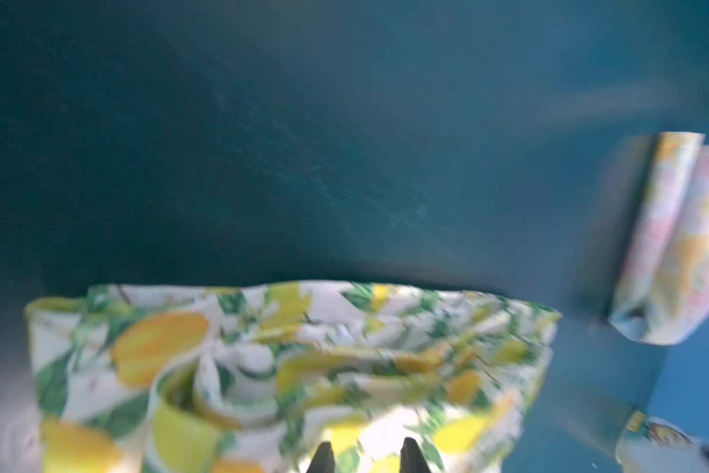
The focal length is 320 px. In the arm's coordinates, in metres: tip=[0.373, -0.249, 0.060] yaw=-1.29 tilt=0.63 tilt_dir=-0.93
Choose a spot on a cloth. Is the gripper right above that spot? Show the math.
Cloth: at (693, 224)
Going straight down, the gripper lands at: (328, 382)
Error right in the picture ~ 0.335 m
Error up in the picture ~ 0.023 m
Picture right, in the arm's axes = (cos(yaw), sin(yaw)) = (cos(-1.29), sin(-1.29)) = (0.277, -0.961)
Picture up, in the arm's axes = (-sin(yaw), cos(yaw)) = (0.961, 0.277)
Move = error right * picture right + error up * picture up = 0.335 * (0.277, -0.961) + 0.023 * (0.961, 0.277) = (0.115, -0.316) m
Target = tip + move = (0.373, -0.249) + (0.115, -0.316) = (0.488, -0.565) m
Distance to move = sqrt(0.115**2 + (-0.316)**2) = 0.336 m
Lined up (within 0.02 m)? 0.336 >= 0.02, so no
